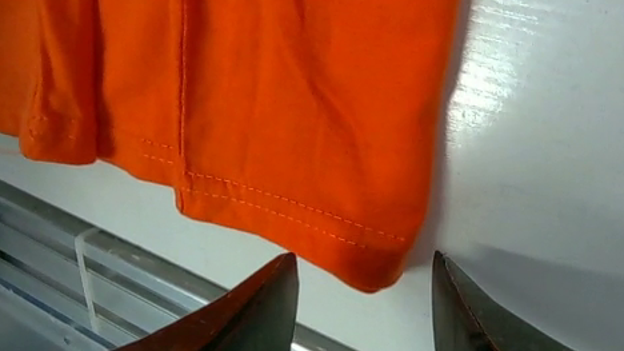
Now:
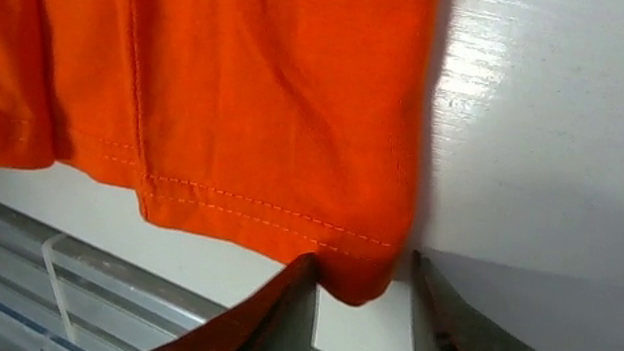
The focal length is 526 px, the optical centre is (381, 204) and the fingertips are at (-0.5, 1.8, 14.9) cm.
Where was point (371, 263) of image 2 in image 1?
[386, 257]
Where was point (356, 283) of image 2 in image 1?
[372, 276]
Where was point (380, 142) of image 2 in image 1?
[399, 147]
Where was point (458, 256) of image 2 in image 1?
[467, 252]
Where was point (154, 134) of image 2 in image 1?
[193, 134]
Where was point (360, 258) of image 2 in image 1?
[376, 252]
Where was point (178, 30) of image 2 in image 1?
[222, 43]
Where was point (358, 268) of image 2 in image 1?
[373, 262]
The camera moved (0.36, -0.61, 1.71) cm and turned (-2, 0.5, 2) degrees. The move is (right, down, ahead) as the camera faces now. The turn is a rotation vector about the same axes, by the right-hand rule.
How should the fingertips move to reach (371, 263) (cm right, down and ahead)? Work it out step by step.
Match in image 1: (386, 257)
Lens distortion: small
Without the rotation = (386, 257) rotated by (2, -0.5, -2) degrees = (383, 238)
Disparity in y = 238 - 263 = -25 px
Pixels from centre = 238 - 204 = 34 px
Depth = (focal length × move down - pixels from centre × move ahead) / disparity = (526 × (-0.61) - 34 × 1.71) / (-25) = (-320.86 - 58.14) / (-25) = -379 / (-25) = 15.2 cm
Right of the camera = (x - centre x) × depth / focal length = (371 - 381) × 15.2 / 526 = -0.3 cm
Down from the camera = (y - centre y) × depth / focal length = (263 - 204) × 15.2 / 526 = 1.7 cm
Offset = (right, down, depth) - fingertips = (-0.3, 1.7, 15.2) - (-0.5, 1.8, 14.9) = (0.2, -0.1, 0.3) cm
If I closed now, would that point be between the fingertips? yes
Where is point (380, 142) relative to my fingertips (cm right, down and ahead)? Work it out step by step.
Match in image 1: (399, 147)
Lens distortion: small
Without the rotation = (399, 147) rotated by (2, -0.5, -2) degrees = (392, 128)
Disparity in y = 128 - 142 = -14 px
Pixels from centre = 128 - 204 = -76 px
Depth = (focal length × move down - pixels from centre × move ahead) / disparity = (526 × (-0.61) - (-76) × 1.71) / (-14) = (-320.86 - (-129.96)) / (-14) = -190.9 / (-14) = 13.6 cm
Right of the camera = (x - centre x) × depth / focal length = (380 - 381) × 13.6 / 526 = 0.0 cm
Down from the camera = (y - centre y) × depth / focal length = (142 - 204) × 13.6 / 526 = -1.6 cm
Offset = (right, down, depth) - fingertips = (0.0, -1.6, 13.6) - (-0.5, 1.8, 14.9) = (0.5, -3.4, -1.3) cm
If I closed now, would that point be between the fingertips? no
